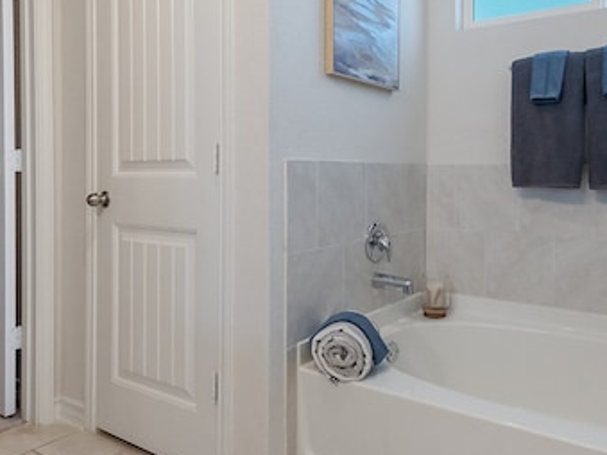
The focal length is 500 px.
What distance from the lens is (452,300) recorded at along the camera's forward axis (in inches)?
91.3

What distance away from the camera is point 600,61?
1.73 m

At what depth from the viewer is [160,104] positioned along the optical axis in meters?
1.89

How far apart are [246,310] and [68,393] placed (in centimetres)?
112

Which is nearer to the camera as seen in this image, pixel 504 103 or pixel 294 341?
pixel 294 341

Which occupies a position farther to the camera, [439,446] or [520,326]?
[520,326]

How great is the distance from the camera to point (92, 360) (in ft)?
7.29

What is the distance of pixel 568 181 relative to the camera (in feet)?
6.08

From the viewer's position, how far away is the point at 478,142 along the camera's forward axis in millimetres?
2209

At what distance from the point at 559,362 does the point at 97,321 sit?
1.85 metres

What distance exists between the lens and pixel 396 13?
6.88ft

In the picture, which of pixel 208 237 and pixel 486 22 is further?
pixel 486 22

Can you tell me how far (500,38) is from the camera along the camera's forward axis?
2090mm

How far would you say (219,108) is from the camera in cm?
170

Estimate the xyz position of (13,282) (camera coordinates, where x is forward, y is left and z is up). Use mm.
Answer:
(2371, 1177, -222)

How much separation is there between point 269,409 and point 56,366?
1.19m

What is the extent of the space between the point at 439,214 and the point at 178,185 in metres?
1.20

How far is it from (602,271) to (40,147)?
2.37m

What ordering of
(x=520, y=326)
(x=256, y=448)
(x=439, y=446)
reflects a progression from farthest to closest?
(x=520, y=326), (x=256, y=448), (x=439, y=446)

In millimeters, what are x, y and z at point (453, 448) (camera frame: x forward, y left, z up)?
(1352, -422, -614)

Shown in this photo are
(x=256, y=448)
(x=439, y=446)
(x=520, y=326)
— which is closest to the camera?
(x=439, y=446)

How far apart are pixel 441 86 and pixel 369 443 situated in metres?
1.61

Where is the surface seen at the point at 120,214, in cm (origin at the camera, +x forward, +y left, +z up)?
(207, 67, 6)
